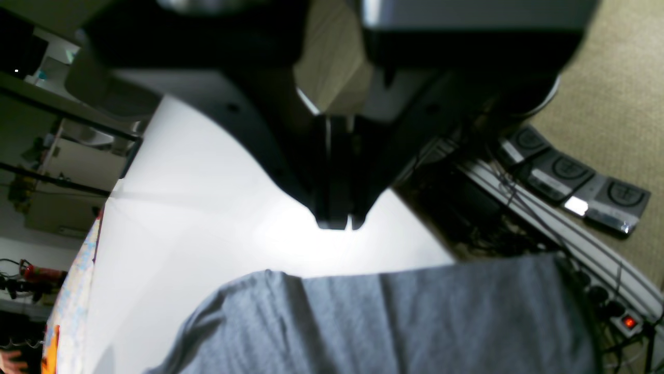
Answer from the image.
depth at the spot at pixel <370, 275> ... 0.195 m
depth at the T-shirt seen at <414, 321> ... 0.167 m
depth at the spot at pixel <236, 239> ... 0.349 m
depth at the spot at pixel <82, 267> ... 0.940 m
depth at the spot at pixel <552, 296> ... 0.129 m
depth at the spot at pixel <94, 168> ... 3.661 m
